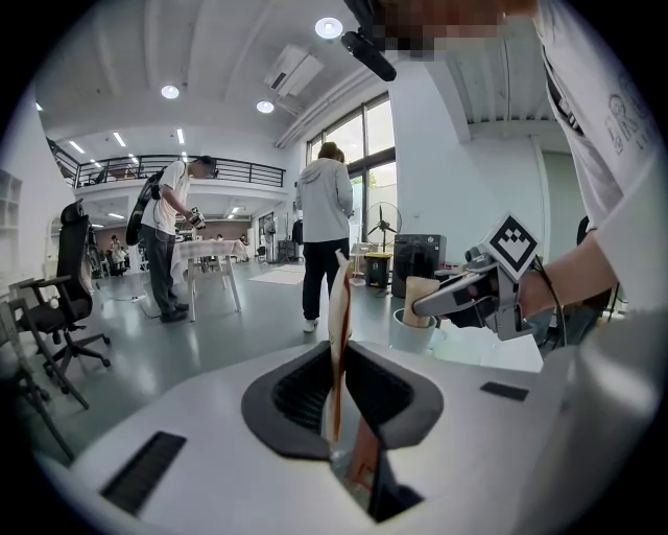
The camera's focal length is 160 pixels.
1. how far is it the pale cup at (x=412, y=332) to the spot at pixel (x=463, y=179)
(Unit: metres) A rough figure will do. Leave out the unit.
2.6
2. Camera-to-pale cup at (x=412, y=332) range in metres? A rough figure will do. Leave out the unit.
0.2
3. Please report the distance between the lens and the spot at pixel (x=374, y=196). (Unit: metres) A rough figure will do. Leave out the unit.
3.1
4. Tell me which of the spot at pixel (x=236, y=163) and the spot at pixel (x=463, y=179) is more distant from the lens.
spot at pixel (x=236, y=163)
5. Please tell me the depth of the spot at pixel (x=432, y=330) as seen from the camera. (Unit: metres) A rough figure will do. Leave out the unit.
0.2
